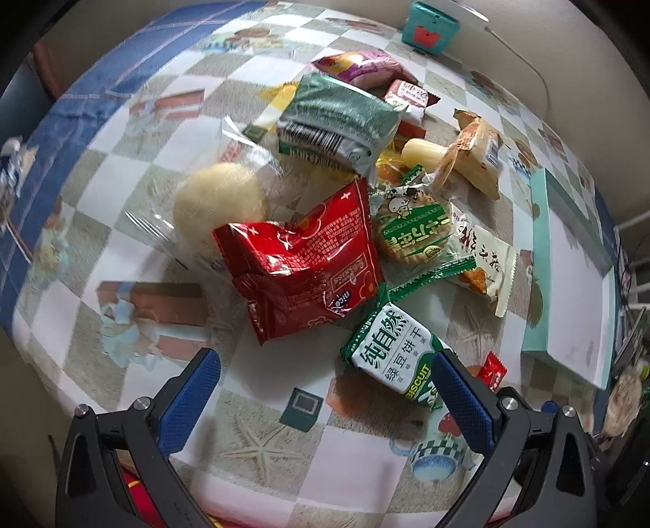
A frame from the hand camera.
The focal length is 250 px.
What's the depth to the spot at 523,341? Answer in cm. roughly 17.5 centimetres
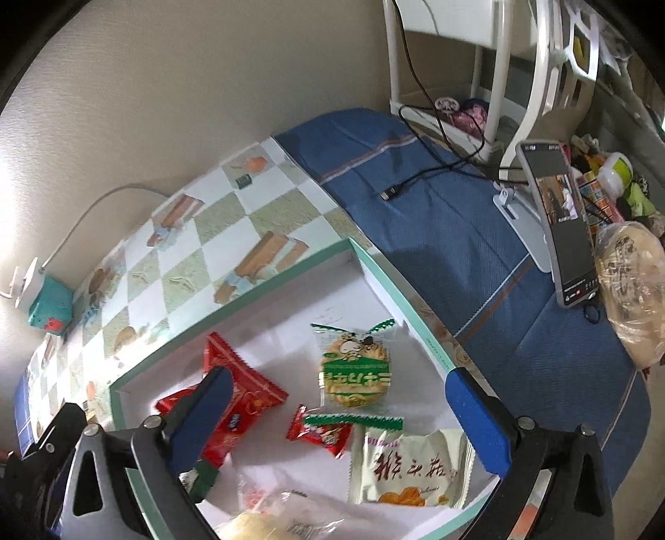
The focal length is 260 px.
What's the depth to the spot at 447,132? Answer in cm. roughly 31.9 centimetres
